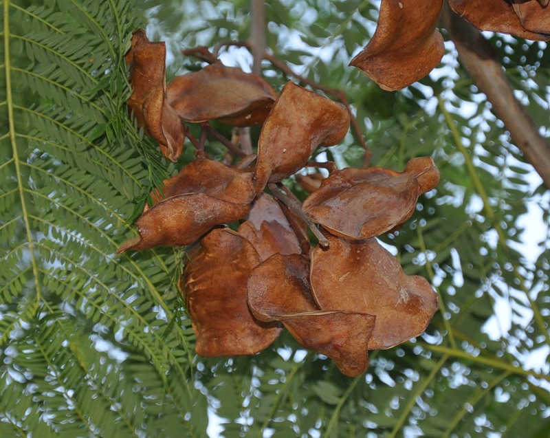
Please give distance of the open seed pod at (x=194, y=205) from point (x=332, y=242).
Looks like 5.2 centimetres.

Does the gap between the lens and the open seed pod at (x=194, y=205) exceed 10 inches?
Yes

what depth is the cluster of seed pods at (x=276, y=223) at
That's 45.5 centimetres.

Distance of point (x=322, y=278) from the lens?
Depth: 42.1 centimetres.

